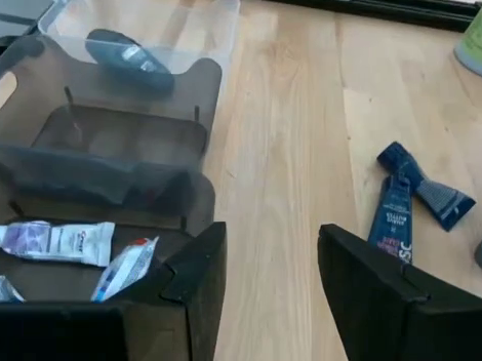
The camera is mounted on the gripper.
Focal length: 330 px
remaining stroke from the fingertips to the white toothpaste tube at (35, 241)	13.0 cm.
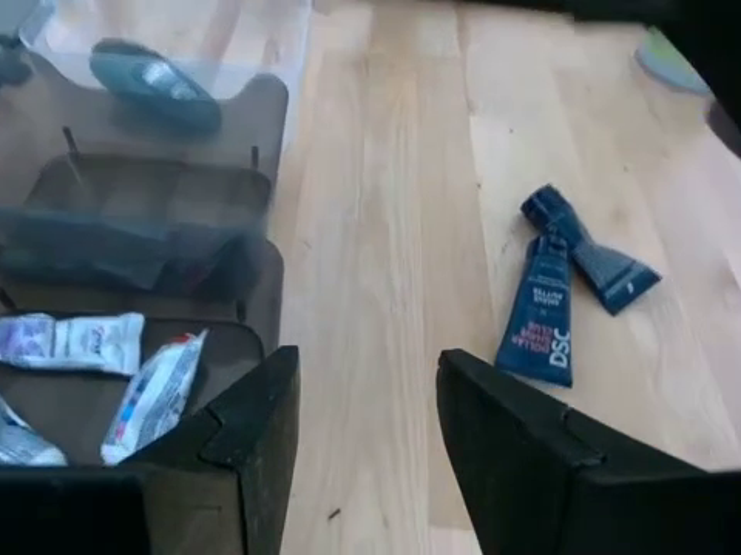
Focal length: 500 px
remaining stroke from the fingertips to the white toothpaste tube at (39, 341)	15.4 cm.
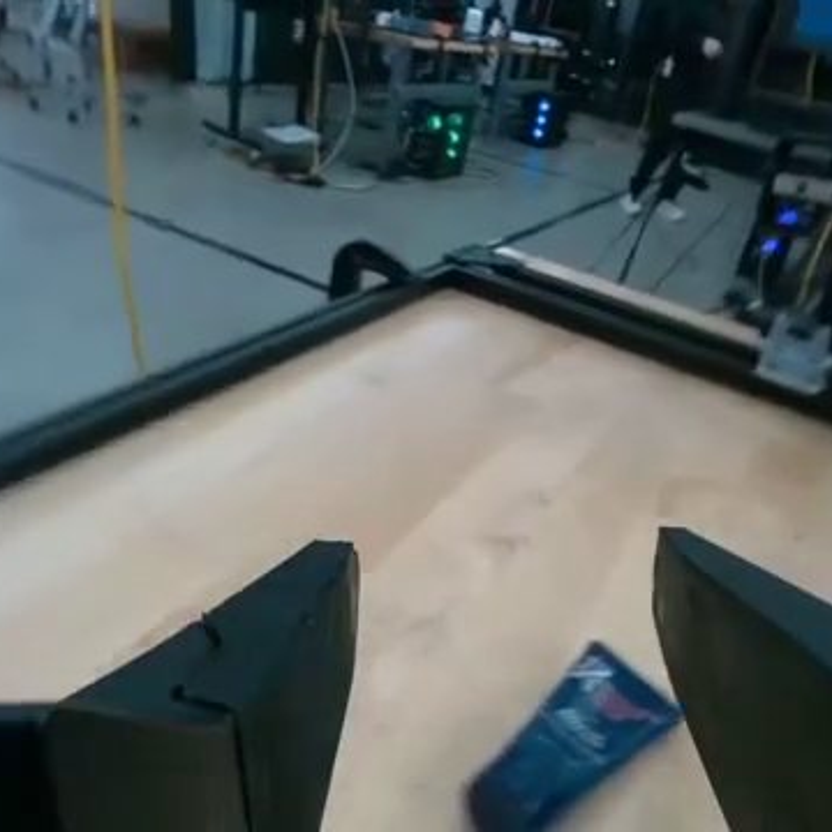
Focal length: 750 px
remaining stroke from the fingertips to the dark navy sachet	12.5 cm.
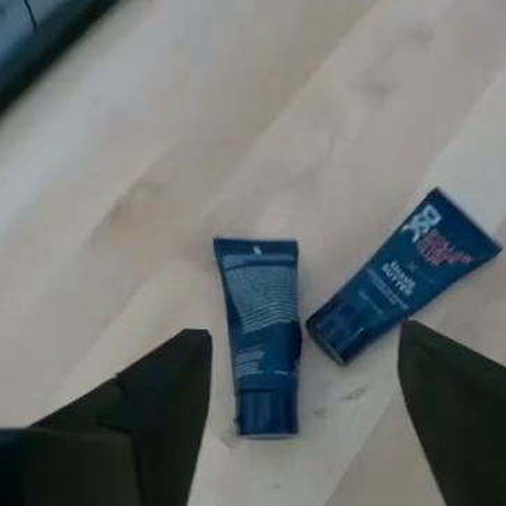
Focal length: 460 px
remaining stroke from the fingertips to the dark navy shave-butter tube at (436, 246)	11.6 cm.
